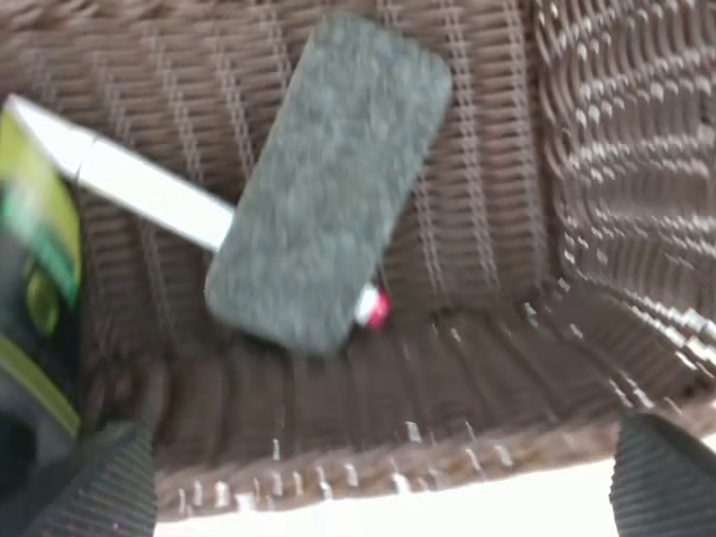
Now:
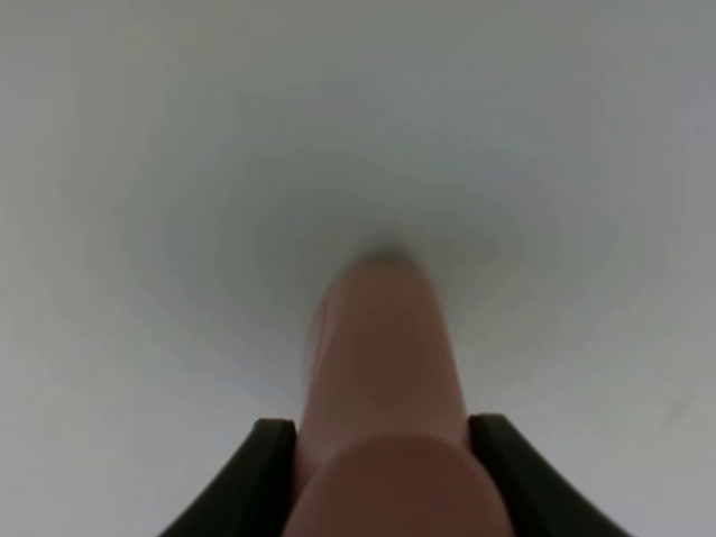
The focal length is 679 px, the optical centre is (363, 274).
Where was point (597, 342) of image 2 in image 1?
out of view
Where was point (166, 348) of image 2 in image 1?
out of view
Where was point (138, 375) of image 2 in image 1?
out of view
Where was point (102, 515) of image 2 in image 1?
out of view
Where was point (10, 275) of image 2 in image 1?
out of view
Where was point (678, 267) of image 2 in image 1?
out of view
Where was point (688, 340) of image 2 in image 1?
out of view
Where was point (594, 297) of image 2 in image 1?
out of view
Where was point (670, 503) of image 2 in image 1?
out of view
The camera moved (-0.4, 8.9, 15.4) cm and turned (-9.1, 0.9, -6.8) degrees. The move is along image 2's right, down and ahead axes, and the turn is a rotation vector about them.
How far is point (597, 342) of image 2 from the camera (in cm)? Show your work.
Match in image 1: out of view, so can't triangulate
Estimated depth ≈ 16.1 cm
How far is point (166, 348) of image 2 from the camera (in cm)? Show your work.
Match in image 1: out of view, so can't triangulate
Estimated depth ≈ 15.5 cm
